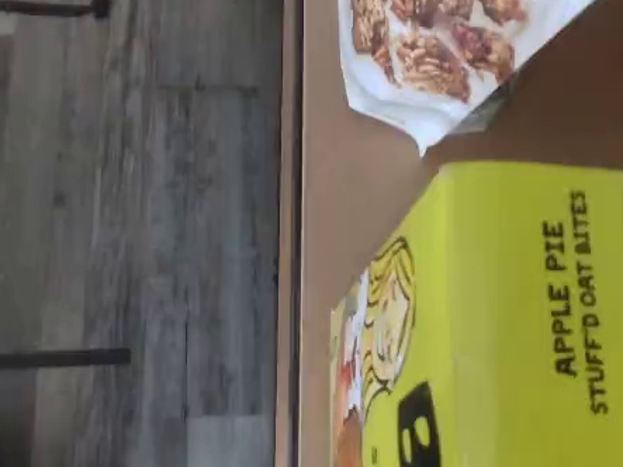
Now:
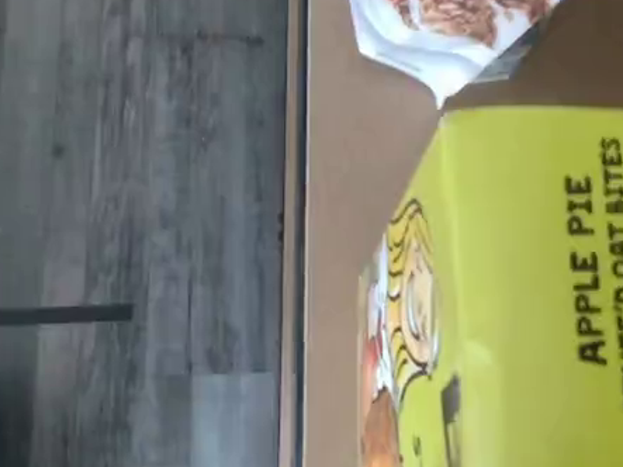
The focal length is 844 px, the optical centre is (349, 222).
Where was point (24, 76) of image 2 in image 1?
[27, 126]
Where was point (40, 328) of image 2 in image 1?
[38, 372]
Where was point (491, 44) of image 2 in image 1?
[466, 100]
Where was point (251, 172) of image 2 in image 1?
[246, 218]
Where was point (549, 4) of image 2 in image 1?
[513, 67]
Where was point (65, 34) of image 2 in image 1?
[67, 86]
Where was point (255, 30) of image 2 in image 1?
[250, 80]
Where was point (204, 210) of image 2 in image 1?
[201, 255]
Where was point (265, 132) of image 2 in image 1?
[260, 179]
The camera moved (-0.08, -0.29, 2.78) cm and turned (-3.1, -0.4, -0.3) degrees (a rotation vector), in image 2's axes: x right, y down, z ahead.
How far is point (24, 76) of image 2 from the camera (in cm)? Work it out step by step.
Same point in image 1: (27, 126)
Lens distortion: small
With the camera's turn undone = (27, 126) rotated by (3.1, 0.4, 0.3) degrees = (32, 78)
Parallax in x = 32 - 24 = 8 px, too small to triangulate
Depth by eye ≈ 104.2 cm
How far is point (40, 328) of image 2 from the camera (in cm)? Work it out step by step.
Same point in image 1: (38, 372)
Lens distortion: small
With the camera's turn undone = (38, 372) rotated by (3.1, 0.4, 0.3) degrees = (46, 323)
Parallax in x = 46 - 40 = 6 px, too small to triangulate
Depth by eye ≈ 96.7 cm
